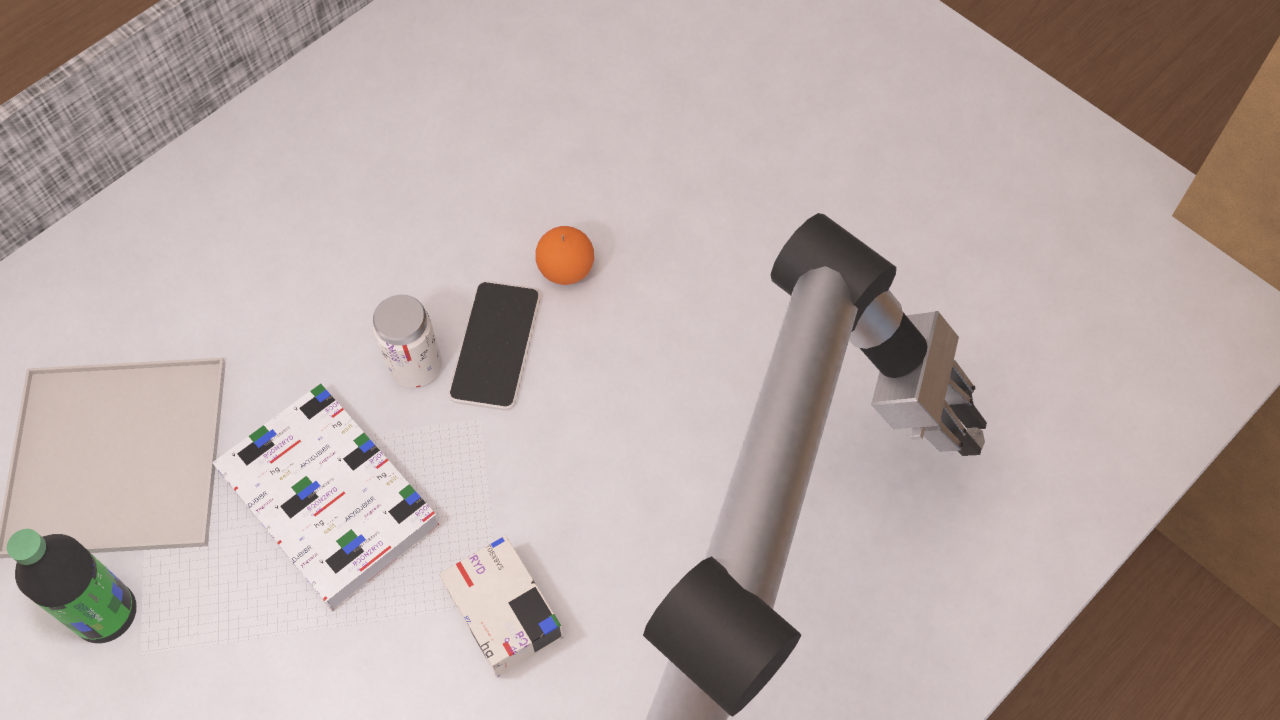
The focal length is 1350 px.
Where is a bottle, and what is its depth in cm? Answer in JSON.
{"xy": [72, 585], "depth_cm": 126.1}
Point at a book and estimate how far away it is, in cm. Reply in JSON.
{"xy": [327, 496], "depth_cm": 141.8}
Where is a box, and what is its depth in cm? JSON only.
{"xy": [501, 605], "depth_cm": 134.9}
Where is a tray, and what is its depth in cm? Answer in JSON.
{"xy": [116, 454], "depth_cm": 147.7}
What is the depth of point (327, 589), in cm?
137.0
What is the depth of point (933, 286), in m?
1.569
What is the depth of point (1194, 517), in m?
1.993
